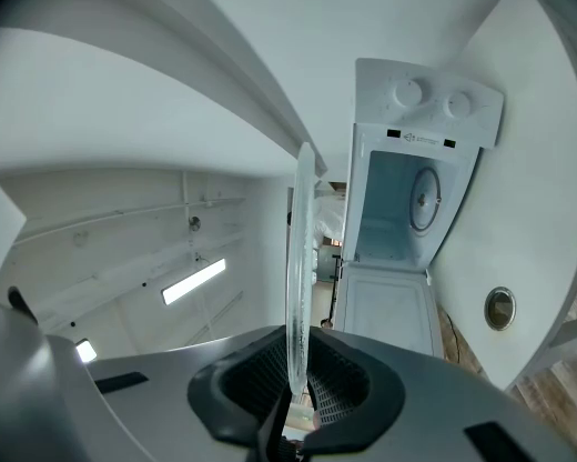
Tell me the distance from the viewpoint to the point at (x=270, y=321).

Roughly 13 ft from the viewpoint.

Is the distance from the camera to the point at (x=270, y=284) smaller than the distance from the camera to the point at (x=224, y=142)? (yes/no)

No

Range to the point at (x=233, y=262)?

12 ft from the camera.

